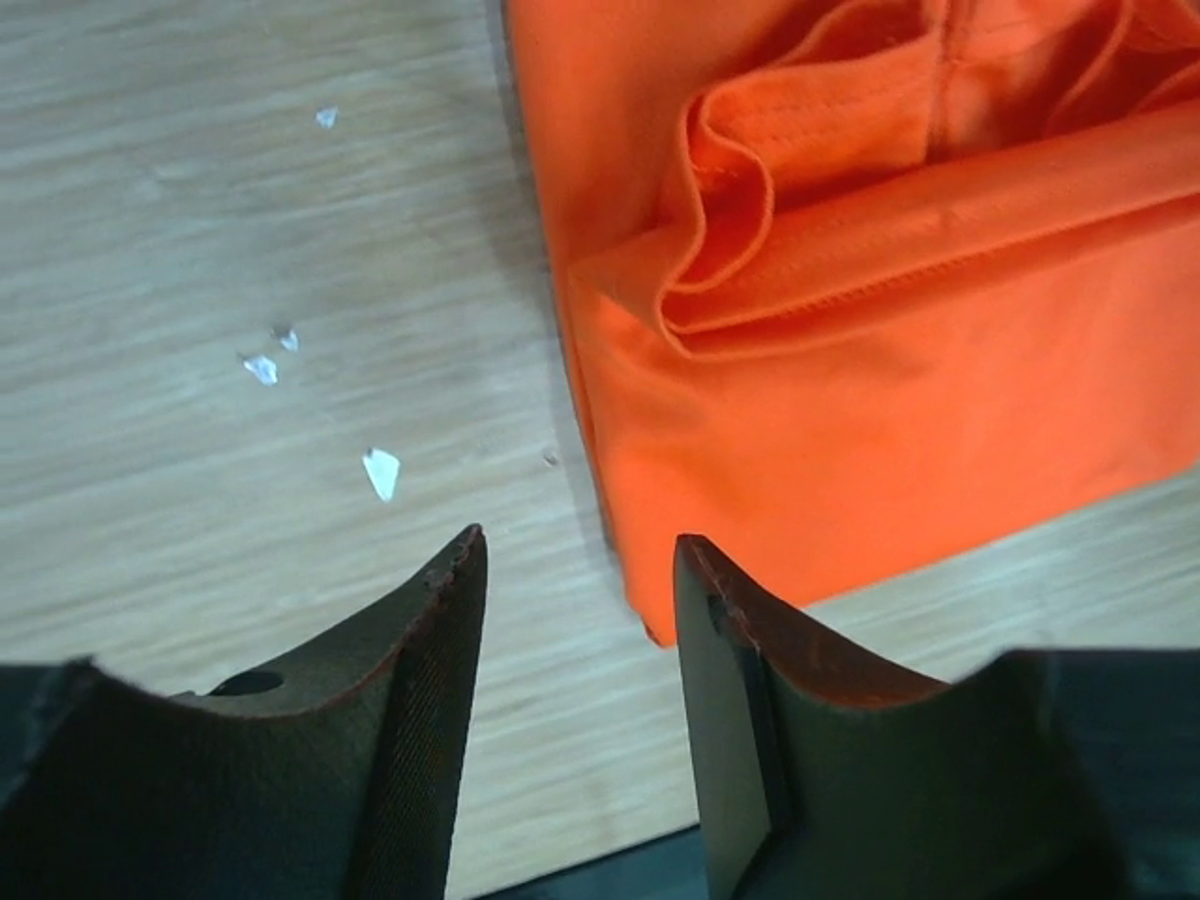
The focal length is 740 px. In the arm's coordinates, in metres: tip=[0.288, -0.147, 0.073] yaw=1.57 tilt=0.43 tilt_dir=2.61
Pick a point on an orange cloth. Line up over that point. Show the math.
Orange cloth: at (876, 242)
Spot straight below the gripper: (534, 410)
Error right in the picture ≈ 0.071 m
Error up in the picture ≈ 0.052 m
Picture right, in the arm's axes = (cos(yaw), sin(yaw)) = (cos(1.57), sin(1.57)) = (0.001, 1.000)
Picture up, in the arm's axes = (-sin(yaw), cos(yaw)) = (-1.000, 0.001)
Move = error right × picture right + error up × picture up = 0.071 × (0.001, 1.000) + 0.052 × (-1.000, 0.001) = (-0.052, 0.071) m
Goal = tip + move = (0.288, -0.147) + (-0.052, 0.071) = (0.236, -0.076) m
Distance to move = √((-0.052)² + 0.071²) = 0.088 m
Lined up before moving (within 0.02 m)? 0.088 ≥ 0.02, so no
